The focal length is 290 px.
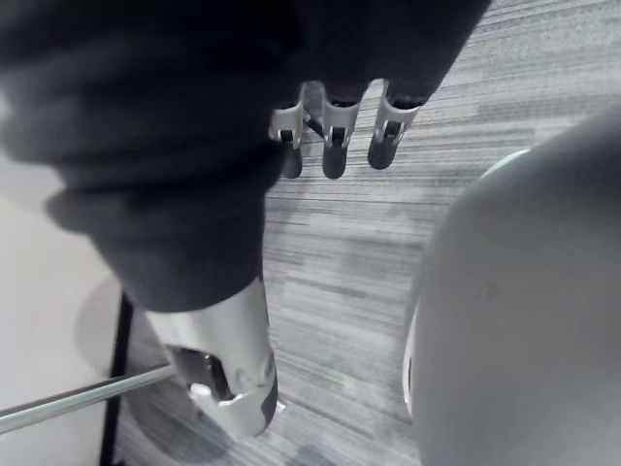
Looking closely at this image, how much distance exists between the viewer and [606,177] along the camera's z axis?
10.0cm

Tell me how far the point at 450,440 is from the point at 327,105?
0.604 ft

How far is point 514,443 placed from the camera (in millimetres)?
142

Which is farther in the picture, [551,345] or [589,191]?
[551,345]

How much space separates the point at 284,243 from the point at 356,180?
0.732ft

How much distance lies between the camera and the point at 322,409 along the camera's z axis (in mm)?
616

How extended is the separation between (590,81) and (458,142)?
190mm

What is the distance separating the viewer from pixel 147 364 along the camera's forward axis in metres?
0.936

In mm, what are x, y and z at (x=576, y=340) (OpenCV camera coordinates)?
(122, 43, 129)

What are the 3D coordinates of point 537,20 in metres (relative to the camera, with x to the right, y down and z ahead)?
(0.382, -0.363, 0.467)

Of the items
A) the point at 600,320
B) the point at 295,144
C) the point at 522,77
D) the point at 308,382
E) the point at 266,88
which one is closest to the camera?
the point at 266,88

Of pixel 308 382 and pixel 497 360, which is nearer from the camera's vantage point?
pixel 497 360

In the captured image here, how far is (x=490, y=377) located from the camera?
0.495ft

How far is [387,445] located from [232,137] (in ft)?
2.116

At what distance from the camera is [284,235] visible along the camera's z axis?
27.89 inches

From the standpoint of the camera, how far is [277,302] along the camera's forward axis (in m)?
0.705

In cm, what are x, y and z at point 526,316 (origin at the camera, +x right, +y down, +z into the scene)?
(8.2, 2.6, 10.7)

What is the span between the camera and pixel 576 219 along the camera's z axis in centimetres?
10.1

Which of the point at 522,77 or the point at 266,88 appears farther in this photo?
the point at 522,77

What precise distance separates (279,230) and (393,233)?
0.275m

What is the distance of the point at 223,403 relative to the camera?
0.261 feet

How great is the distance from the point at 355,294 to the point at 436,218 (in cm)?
21.0

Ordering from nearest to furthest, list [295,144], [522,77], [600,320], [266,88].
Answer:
[266,88] < [600,320] < [295,144] < [522,77]
